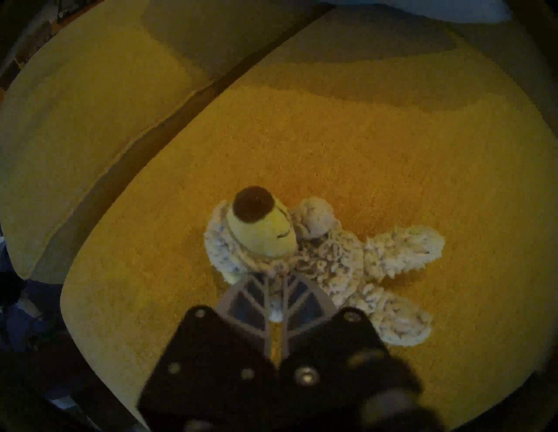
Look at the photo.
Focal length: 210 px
How far are pixel (88, 157) and the shaggy grey-beige floppy toy seen at (332, 257) from each other?
a. 15.9 inches b. 9.8 inches
b
What's the range from the camera to the shaggy grey-beige floppy toy seen at (332, 257)?
a. 6.1 inches b. 2.1 inches c. 3.0 inches d. 4.3 inches
d
Determine whether pixel (440, 279) is positioned farther from the camera than pixel (73, 162).
a. Yes b. No
b
farther from camera: pixel (284, 120) or pixel (159, 118)?
a. pixel (284, 120) b. pixel (159, 118)
b
Of pixel (208, 88) and pixel (88, 157), which one is farther from the camera?
a. pixel (88, 157) b. pixel (208, 88)
b
how far away is pixel (73, 162) from pixel (284, 120)
a. 18.0 inches b. 8.6 inches
b
Camera-to-pixel (340, 188) range?
a. 3.0 inches b. 12.2 inches c. 1.5 inches d. 6.0 inches
d
Find the distance between pixel (340, 188) and pixel (208, 88).
a. 4.6 inches b. 7.8 inches
b
